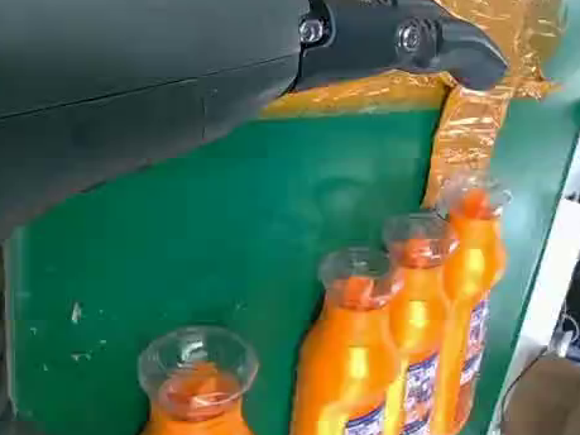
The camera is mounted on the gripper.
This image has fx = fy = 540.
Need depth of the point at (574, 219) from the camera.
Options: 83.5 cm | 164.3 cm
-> 83.5 cm
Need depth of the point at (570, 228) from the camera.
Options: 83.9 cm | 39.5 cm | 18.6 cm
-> 83.9 cm
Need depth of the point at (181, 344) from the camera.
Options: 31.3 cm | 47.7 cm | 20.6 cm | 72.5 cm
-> 31.3 cm
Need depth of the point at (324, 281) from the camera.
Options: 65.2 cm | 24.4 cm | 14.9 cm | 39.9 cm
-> 39.9 cm
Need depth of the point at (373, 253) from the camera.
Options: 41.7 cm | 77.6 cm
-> 41.7 cm
